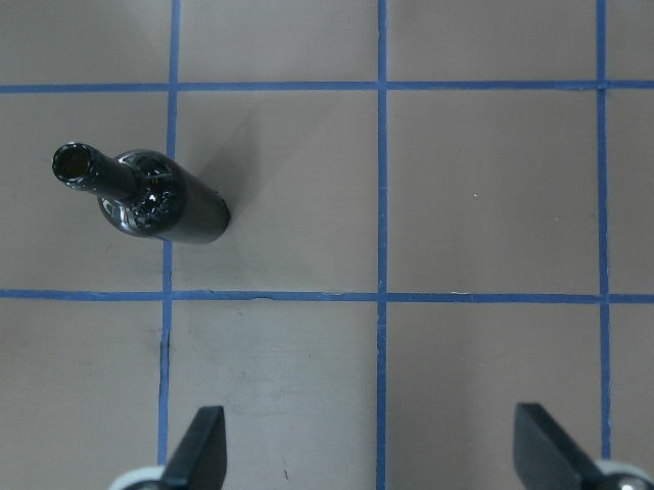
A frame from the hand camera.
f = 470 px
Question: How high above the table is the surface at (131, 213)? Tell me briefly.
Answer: It's 17.9 cm up.

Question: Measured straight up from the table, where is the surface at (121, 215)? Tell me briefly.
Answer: It's 17.7 cm up.

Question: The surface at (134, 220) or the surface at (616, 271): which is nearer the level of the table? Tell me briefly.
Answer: It's the surface at (616, 271).

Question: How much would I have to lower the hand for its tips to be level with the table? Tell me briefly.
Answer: I'd estimate 36.2 cm.

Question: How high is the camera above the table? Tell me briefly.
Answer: The camera is at 52.6 cm.

